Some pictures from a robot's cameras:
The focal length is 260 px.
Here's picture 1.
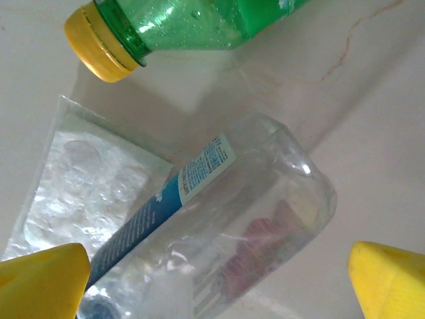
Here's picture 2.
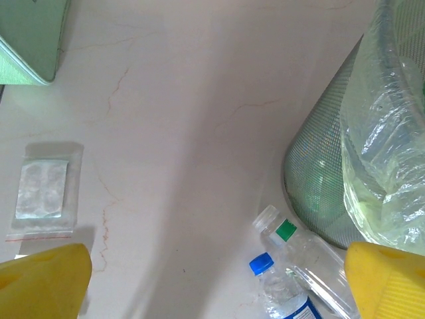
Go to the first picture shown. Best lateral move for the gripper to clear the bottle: right.
